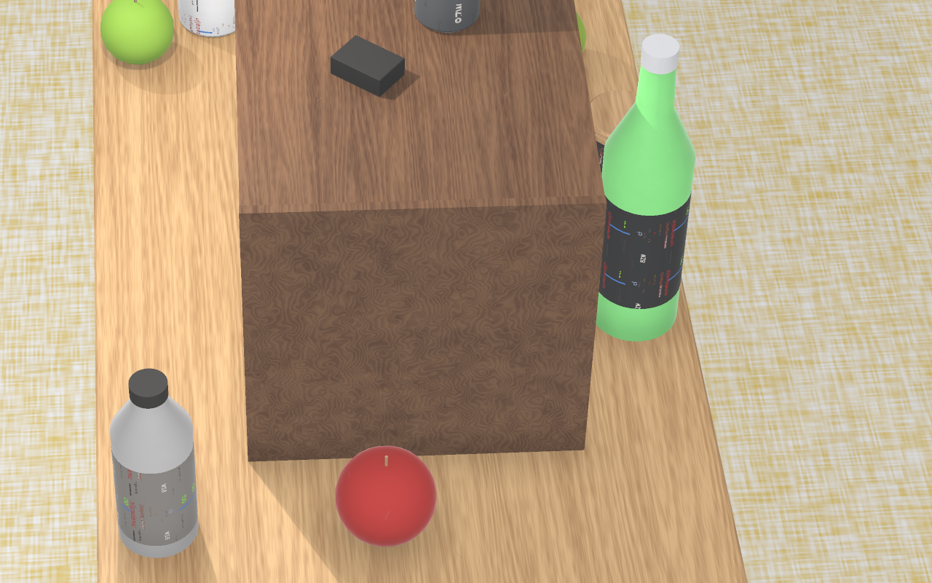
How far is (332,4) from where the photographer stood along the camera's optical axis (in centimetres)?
229.3

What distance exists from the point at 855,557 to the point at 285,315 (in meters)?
1.152

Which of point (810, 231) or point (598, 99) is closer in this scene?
point (598, 99)

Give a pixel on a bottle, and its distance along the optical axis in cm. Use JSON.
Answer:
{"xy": [153, 469], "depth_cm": 216.5}

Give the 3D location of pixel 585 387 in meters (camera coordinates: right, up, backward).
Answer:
(0.097, -0.078, -2.281)

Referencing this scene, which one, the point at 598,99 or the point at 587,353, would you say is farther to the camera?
the point at 598,99

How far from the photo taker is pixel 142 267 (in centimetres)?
247.2

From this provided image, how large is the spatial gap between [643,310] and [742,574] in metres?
0.269

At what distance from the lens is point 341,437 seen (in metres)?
2.302

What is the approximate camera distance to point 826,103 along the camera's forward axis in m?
3.697

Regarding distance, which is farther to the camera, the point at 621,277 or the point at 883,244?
the point at 883,244

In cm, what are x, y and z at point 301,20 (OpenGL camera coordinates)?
(-13.3, 22.0, -227.8)

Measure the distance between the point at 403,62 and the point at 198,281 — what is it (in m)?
0.348

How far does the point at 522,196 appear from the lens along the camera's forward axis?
2139 mm

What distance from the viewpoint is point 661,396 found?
2.381 metres

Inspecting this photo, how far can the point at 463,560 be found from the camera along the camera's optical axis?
2.248 meters

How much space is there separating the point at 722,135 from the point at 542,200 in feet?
5.059

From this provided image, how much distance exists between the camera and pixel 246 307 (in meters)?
2.187
